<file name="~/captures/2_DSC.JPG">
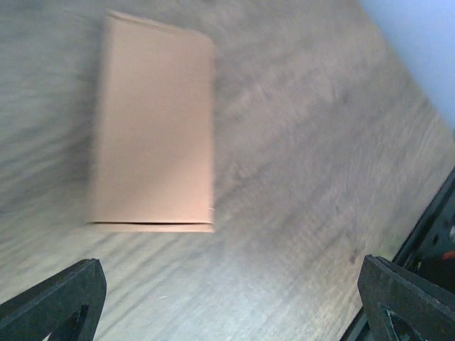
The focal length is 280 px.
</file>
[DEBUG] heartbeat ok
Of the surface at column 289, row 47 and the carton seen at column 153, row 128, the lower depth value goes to the carton seen at column 153, row 128.
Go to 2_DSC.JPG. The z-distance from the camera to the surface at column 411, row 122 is 431 mm.
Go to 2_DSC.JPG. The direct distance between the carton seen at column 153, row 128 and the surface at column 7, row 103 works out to 132 mm.
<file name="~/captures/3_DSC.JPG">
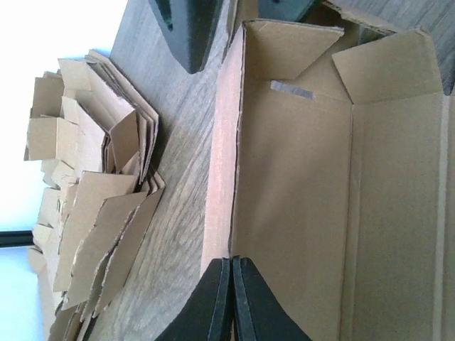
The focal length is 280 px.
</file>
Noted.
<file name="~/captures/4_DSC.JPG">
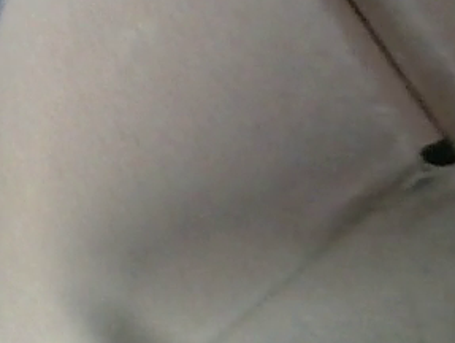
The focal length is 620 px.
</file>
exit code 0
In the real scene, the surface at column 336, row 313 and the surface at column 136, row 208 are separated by 39 mm, point to point.
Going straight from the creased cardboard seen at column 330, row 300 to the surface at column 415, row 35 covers 30 mm.
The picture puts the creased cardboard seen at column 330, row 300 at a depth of 71 mm.
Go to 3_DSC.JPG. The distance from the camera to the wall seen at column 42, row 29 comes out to 475 mm.
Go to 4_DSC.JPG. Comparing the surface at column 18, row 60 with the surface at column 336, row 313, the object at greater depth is the surface at column 18, row 60.
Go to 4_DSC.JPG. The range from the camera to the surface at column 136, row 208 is 97 mm.
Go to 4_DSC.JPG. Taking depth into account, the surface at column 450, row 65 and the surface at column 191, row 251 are 43 mm apart.
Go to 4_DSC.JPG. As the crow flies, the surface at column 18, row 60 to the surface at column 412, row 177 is 93 mm.
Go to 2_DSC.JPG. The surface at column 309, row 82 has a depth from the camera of 370 mm.
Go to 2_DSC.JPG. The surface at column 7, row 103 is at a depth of 236 mm.
